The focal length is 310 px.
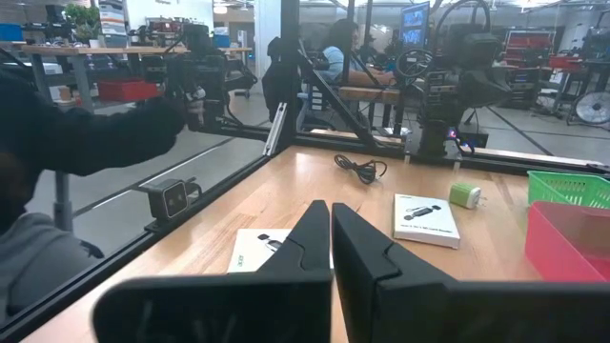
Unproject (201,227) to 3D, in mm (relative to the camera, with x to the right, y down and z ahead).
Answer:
(-143, 80, 436)

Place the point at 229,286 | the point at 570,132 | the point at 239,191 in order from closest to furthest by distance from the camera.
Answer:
the point at 229,286 < the point at 239,191 < the point at 570,132

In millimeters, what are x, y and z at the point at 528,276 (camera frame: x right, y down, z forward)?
(262, 124, 359)

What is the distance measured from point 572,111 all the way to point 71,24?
5.520 m

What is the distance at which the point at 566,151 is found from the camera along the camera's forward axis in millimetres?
3031

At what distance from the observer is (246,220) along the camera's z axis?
45.6 centimetres

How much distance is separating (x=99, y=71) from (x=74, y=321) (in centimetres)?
348.6

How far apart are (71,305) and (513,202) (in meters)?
0.647

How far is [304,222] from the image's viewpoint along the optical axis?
8.8 cm

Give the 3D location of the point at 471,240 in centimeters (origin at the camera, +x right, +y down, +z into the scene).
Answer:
(23.1, 9.7, 42.5)

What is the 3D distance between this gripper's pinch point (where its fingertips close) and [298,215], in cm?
36.8

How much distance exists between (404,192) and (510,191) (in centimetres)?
20.8

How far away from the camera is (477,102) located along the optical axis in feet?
1.690

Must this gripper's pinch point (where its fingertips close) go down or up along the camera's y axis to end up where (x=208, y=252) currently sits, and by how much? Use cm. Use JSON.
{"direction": "down", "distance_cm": 8.2}

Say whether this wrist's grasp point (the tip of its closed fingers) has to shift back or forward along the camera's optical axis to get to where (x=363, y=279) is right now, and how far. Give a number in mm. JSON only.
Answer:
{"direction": "back", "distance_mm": 41}

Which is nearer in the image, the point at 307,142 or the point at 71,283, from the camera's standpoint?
the point at 71,283

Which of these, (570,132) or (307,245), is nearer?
(307,245)

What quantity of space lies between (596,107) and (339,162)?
470.5 cm

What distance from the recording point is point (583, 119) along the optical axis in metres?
3.815

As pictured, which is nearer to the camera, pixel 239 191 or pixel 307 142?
pixel 239 191

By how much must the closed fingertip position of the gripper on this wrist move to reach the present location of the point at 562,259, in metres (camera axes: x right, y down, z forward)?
(0.257, 0.074, 0.209)

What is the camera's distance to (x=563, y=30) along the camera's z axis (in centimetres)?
377.4

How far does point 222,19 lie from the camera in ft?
13.672

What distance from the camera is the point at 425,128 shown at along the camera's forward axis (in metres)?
0.702

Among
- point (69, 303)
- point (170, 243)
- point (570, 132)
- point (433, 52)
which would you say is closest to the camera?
point (69, 303)

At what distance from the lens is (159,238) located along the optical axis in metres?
0.409

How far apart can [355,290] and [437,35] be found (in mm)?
651
